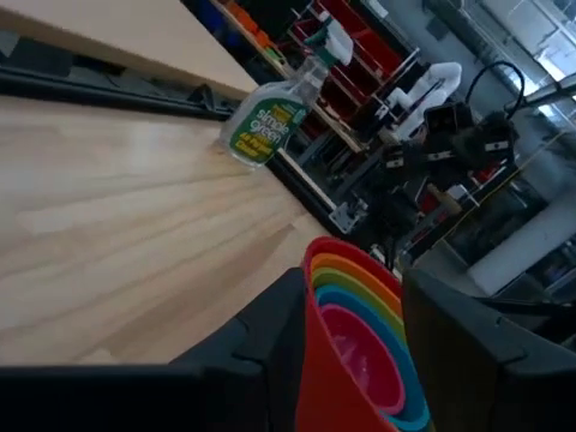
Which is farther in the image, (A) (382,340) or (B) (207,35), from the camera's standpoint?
(B) (207,35)

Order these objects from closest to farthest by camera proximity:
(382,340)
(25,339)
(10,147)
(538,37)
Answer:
1. (25,339)
2. (10,147)
3. (382,340)
4. (538,37)

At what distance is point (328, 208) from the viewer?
82.8 centimetres

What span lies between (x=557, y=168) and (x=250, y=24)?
12.515 feet

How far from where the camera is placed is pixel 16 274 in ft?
0.887

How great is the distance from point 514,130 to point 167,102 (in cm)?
50.6

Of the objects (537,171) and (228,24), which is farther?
(537,171)

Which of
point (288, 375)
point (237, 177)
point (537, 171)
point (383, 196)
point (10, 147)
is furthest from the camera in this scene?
point (537, 171)

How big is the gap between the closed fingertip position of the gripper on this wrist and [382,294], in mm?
358

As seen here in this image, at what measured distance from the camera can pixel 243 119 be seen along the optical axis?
2.203 feet

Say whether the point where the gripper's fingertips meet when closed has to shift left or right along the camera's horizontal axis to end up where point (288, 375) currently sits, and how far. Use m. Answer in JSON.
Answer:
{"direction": "left", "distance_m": 0.020}

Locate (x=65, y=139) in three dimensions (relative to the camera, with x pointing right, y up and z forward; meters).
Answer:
(-0.220, 0.076, 0.406)

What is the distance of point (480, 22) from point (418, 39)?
2.154ft

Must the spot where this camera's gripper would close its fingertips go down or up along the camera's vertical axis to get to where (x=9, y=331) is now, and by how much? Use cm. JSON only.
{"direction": "down", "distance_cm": 4.8}

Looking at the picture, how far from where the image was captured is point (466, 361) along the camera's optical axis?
0.066 metres

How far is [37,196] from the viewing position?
331mm

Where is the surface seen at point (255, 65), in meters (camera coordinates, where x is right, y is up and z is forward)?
(-0.258, 1.206, 3.155)

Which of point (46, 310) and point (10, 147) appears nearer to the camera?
point (46, 310)

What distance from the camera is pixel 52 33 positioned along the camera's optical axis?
479 mm

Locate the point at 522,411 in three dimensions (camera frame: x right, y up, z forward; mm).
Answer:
(33, -27, 51)

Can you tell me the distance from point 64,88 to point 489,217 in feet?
16.355

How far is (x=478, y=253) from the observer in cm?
466.8

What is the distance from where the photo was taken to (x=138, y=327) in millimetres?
304

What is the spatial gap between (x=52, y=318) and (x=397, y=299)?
0.343 m

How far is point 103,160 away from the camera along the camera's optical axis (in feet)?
1.396

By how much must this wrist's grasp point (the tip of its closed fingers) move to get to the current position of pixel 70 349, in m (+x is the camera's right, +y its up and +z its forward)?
(-0.158, -0.065, 0.150)

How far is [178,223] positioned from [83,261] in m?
0.130
